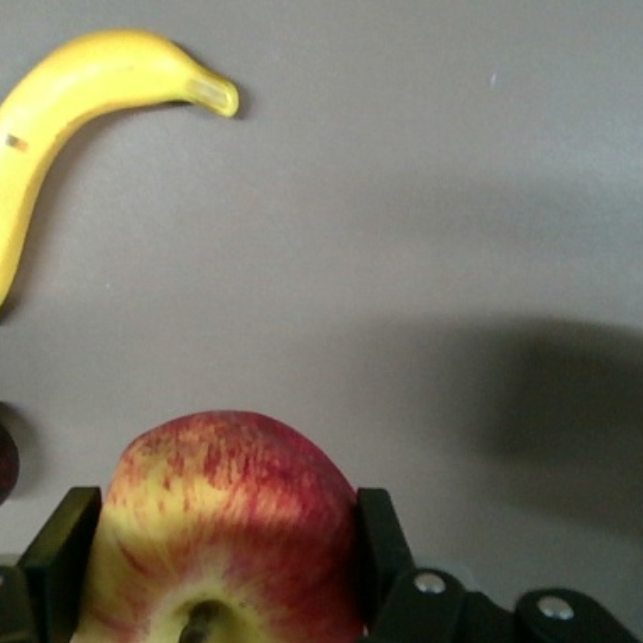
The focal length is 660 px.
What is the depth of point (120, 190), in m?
0.356
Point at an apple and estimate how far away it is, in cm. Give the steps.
Location: (219, 584)
Endpoints: (92, 550), (354, 550)
Size in the image = 354 - 92 = 262 px
True size ~ 5.4 cm
Distance from the camera = focal length * true size / size in the image = 660 * 5.4 / 262 = 13.6 cm
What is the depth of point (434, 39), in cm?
33.2
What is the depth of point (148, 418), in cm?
37.7
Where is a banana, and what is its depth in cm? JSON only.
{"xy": [105, 71], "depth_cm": 31.3}
